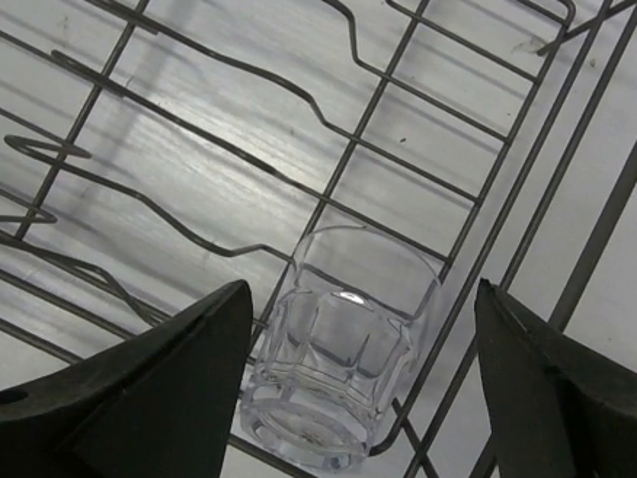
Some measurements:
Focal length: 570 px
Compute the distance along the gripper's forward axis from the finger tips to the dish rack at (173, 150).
4.6 inches.
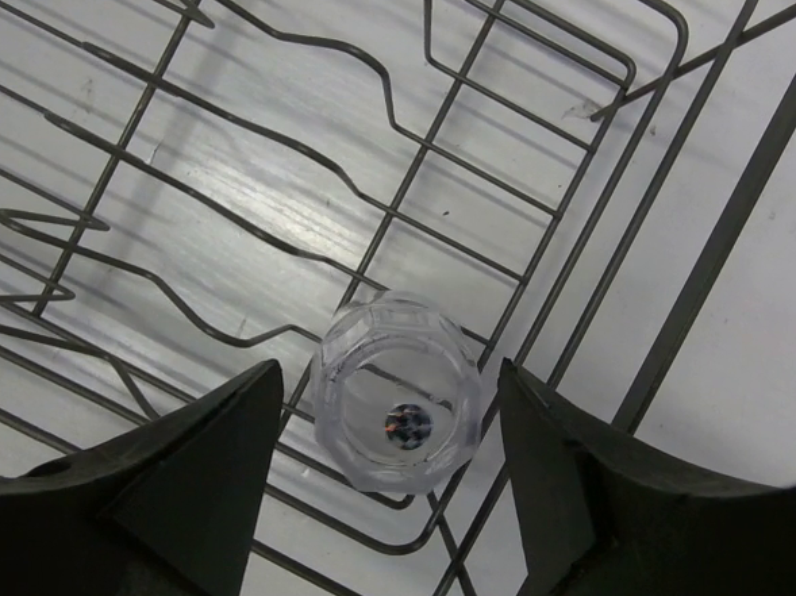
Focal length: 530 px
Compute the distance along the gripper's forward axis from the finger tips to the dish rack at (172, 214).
4.0 inches.
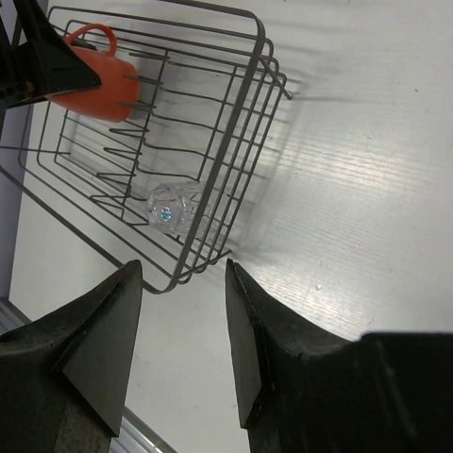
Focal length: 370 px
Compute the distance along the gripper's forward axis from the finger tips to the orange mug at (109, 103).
12.9 inches.
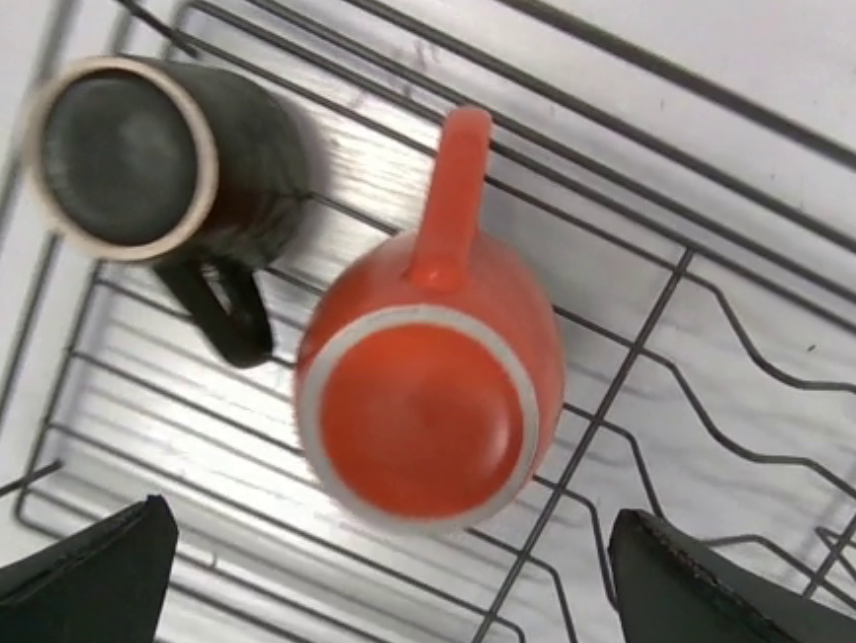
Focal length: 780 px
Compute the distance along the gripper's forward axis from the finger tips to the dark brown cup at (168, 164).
3.6 inches.
